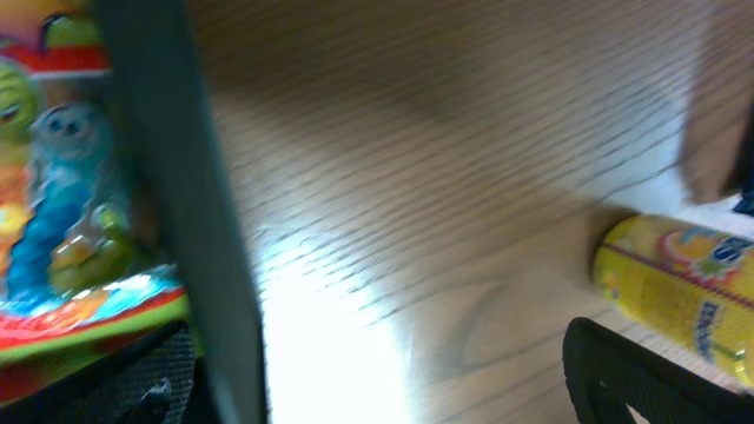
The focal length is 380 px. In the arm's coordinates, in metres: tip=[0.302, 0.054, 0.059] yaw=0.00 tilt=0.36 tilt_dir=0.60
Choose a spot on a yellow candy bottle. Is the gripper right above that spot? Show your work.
Yellow candy bottle: pixel (674, 265)
Where the gripper would land: (322, 254)
Error right in the image ~ 0.151 m
Error up in the image ~ -0.006 m
Image right, in the arm's axes = (cos(yaw), sin(yaw)) = (cos(0.00), sin(0.00)) = (1.000, 0.000)
Image up, in the arm's axes = (-sin(yaw), cos(yaw)) = (0.000, 1.000)
Move = error right * image right + error up * image up = 0.151 * (1.000, 0.000) + (-0.006) * (0.000, 1.000) = (0.151, -0.006) m
Target = tip + move = (0.302, 0.054) + (0.151, -0.006) = (0.453, 0.048) m
Length of the move = sqrt(0.151**2 + (-0.006)**2) = 0.151 m
Lined up (within 0.02 m)? 0.151 >= 0.02, so no
